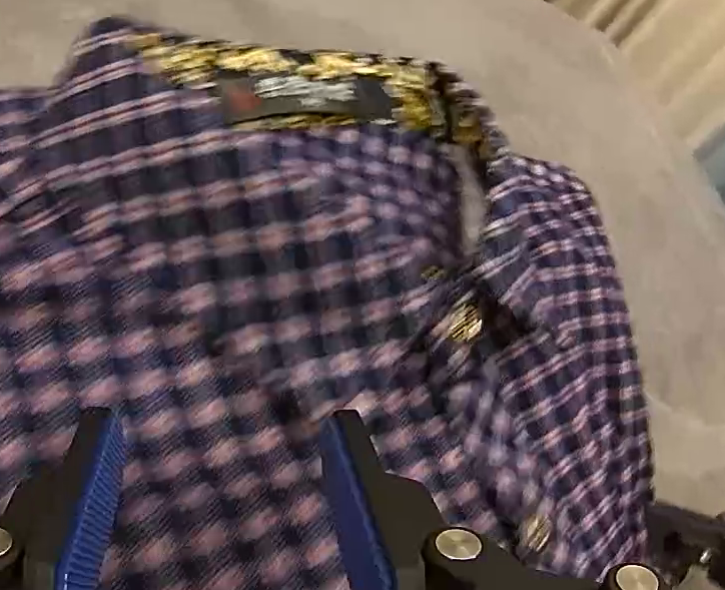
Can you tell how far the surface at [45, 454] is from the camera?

It's 5.5 inches away.

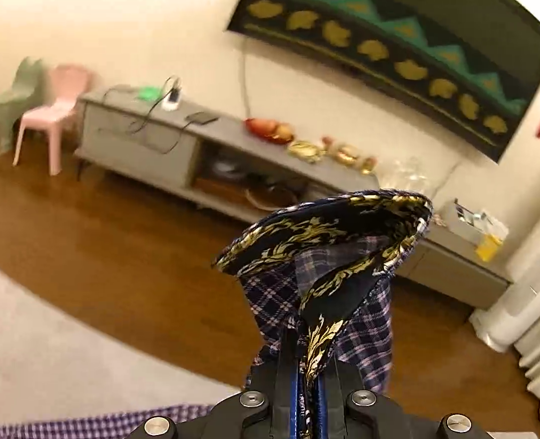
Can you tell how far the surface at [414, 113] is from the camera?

It's 54.5 inches away.

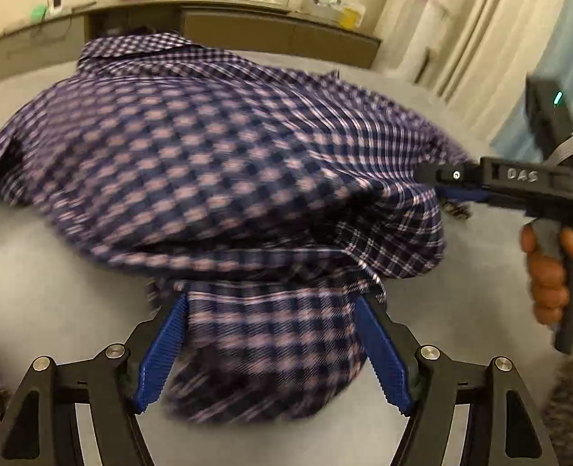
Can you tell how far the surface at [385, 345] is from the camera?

It's 3.2 inches away.

